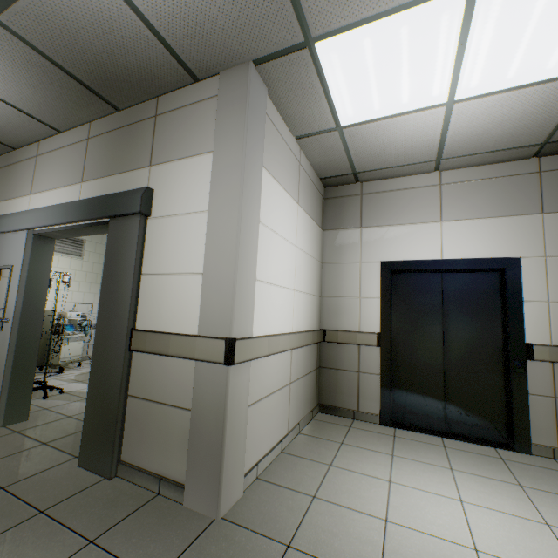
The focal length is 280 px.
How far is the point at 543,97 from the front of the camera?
2395 mm

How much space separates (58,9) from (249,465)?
353cm

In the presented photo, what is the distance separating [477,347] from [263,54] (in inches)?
148

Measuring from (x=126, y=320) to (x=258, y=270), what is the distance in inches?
45.6

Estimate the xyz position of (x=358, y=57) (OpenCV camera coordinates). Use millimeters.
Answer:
(604, -1681, 2113)

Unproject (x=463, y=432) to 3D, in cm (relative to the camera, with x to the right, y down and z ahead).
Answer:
(218, 181, 330)

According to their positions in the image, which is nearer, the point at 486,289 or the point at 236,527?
the point at 236,527

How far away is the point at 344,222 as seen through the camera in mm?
4102

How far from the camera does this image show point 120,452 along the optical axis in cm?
223

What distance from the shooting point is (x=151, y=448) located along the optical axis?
6.95 ft

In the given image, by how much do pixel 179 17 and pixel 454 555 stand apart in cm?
378

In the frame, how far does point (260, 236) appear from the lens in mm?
2383

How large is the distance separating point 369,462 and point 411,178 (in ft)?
11.3

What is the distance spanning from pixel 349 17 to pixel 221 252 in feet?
5.83

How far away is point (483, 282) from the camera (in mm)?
3410

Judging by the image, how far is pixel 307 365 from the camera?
3.51 meters

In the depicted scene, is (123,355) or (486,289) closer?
(123,355)

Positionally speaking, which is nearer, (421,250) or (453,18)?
(453,18)

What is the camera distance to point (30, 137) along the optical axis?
3363 mm

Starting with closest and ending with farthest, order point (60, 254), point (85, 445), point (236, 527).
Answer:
point (236, 527), point (85, 445), point (60, 254)

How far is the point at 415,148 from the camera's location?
3203 mm

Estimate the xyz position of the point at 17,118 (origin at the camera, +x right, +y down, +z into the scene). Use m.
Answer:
(-2.84, -1.74, 3.02)

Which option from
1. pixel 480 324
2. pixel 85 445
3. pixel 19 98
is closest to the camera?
pixel 85 445
